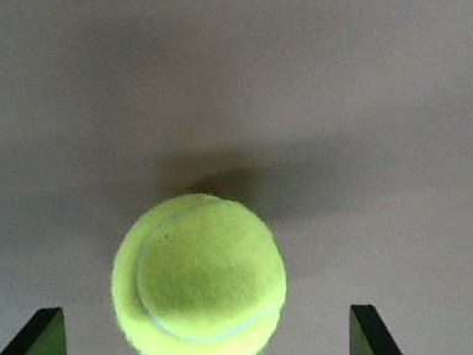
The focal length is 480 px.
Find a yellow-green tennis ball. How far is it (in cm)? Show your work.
Location: (199, 277)
Edge pixels: (116, 313), (280, 258)
Size in pixels = sqrt((280 - 116)**2 + (313 - 258)**2) = 173 px
Physical size ~ 6.2 cm
Depth = focal length * physical size / size in pixels = 480 * 6.2 / 173 = 17.2 cm
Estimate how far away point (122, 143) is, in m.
0.193
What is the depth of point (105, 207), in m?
0.208
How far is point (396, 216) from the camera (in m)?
0.217
